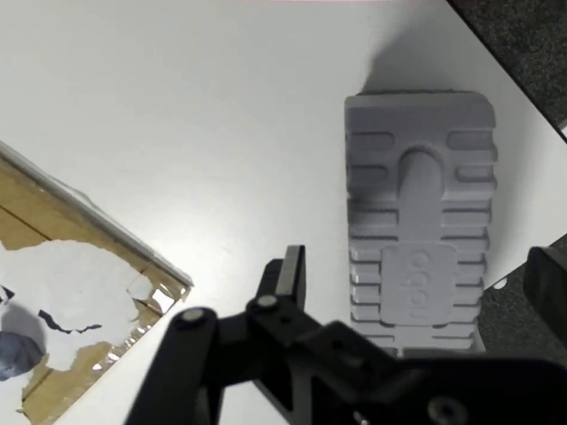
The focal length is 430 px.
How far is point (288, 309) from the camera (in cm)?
11.3
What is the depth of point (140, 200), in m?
0.213
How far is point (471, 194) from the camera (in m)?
0.147
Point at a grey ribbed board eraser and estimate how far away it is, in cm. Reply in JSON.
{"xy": [420, 146], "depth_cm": 14.4}
